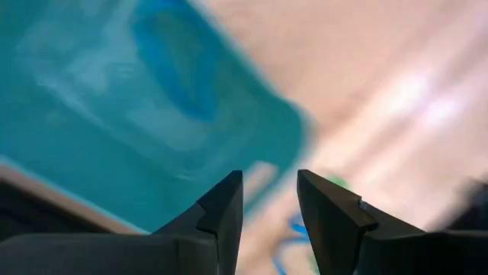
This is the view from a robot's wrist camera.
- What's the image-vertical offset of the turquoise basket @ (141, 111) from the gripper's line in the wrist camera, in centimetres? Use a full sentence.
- The TCP, moving up or down in the tool frame to center on the turquoise basket, needs to go 1.8 cm up.
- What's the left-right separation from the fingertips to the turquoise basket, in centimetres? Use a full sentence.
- The lateral offset of the turquoise basket from the gripper fingertips is 7.7 cm to the left.
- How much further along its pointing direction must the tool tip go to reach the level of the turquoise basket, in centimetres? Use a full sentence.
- Only counting the approach direction, the turquoise basket is forward of the fingertip plane by 5.7 cm.
